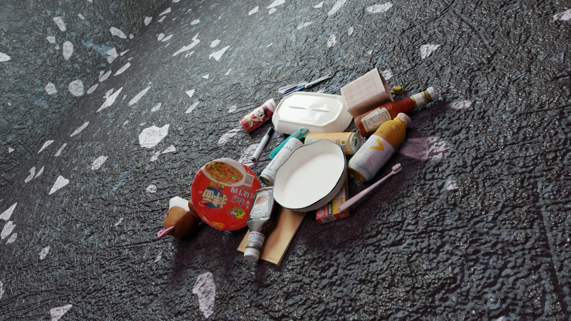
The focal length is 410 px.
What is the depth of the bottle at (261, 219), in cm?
102.3
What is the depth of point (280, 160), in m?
1.088
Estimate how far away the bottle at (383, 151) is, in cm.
97.0
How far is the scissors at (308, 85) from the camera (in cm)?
133.0
